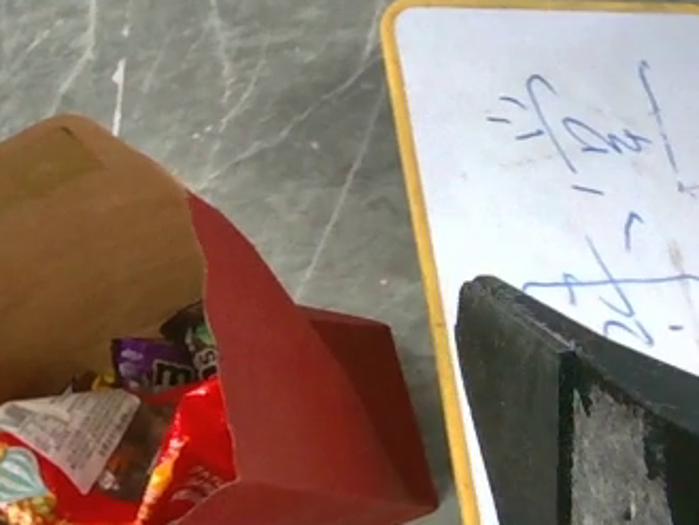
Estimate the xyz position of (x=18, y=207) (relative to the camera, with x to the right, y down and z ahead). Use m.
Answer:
(-0.160, -0.026, 0.388)

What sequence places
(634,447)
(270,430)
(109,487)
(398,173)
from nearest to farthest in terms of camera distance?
(634,447) < (270,430) < (109,487) < (398,173)

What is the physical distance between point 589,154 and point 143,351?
296 mm

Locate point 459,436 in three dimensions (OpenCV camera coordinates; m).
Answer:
(0.047, 0.075, 0.382)

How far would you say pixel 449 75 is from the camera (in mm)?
432

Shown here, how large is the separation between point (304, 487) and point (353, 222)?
0.266 metres

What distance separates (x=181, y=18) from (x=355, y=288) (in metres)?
0.257

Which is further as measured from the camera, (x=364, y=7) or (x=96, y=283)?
(x=364, y=7)

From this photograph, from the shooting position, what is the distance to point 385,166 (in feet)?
1.851

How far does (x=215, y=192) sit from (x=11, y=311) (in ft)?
0.594

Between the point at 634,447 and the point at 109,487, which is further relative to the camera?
the point at 109,487

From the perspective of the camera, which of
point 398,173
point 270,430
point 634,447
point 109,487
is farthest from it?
point 398,173

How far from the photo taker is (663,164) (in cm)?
45.8

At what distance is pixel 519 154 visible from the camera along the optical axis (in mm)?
431

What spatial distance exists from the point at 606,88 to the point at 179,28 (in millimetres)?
329

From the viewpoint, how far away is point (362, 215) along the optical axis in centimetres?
56.2

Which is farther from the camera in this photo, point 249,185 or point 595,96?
point 249,185

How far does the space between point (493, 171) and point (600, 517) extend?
33.7cm

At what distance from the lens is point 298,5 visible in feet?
1.983

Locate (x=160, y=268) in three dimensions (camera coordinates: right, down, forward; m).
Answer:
(-0.109, 0.003, 0.475)

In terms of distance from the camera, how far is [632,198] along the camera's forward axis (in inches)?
17.53

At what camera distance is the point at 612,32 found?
1.554 ft

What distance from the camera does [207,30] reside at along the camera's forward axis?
62.1 centimetres
